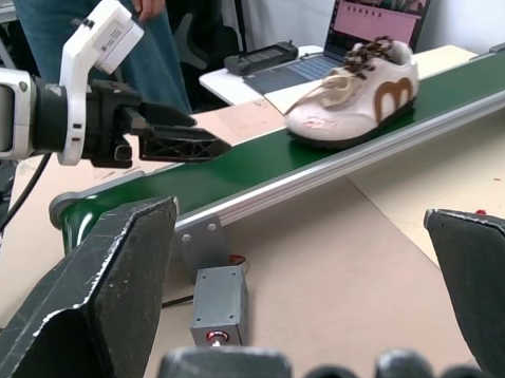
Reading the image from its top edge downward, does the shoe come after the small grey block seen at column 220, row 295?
no
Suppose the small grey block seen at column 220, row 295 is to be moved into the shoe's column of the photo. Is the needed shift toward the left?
no
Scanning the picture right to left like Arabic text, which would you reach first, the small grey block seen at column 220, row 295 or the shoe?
the shoe
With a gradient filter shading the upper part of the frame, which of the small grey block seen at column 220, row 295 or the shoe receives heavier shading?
the shoe
